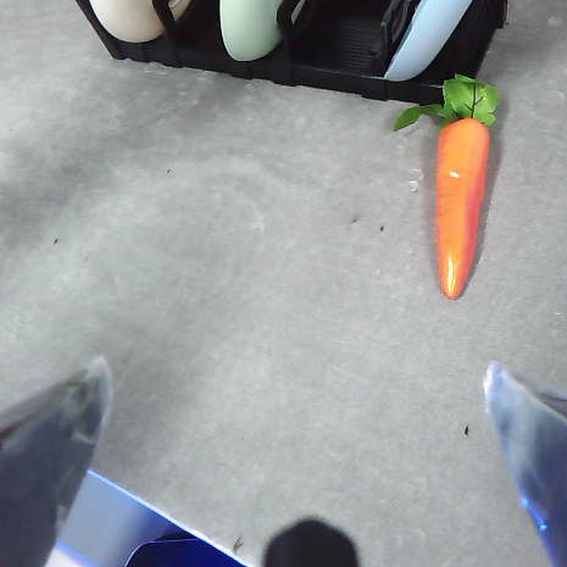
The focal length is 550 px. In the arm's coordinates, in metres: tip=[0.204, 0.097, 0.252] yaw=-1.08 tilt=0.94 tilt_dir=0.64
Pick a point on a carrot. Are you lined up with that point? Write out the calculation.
Carrot: at (467, 110)
Where the gripper would land if it went straight down: (375, 521)
Gap right in the picture ≈ 0.093 m
Gap up in the picture ≈ 0.291 m
Picture right, in the arm's axes = (cos(yaw), sin(yaw)) = (cos(-1.08), sin(-1.08)) = (0.471, -0.882)
Picture up, in the arm's axes = (-sin(yaw), cos(yaw)) = (0.882, 0.471)
Move = gap right × picture right + gap up × picture up = 0.093 × (0.471, -0.882) + 0.291 × (0.882, 0.471) = (0.300, 0.055) m
Goal = tip + move = (0.204, 0.097) + (0.300, 0.055) = (0.504, 0.152) m
Distance to move = √(0.300² + 0.055²) = 0.305 m
Lined up (within 0.02 m)? 0.305 ≥ 0.02, so no
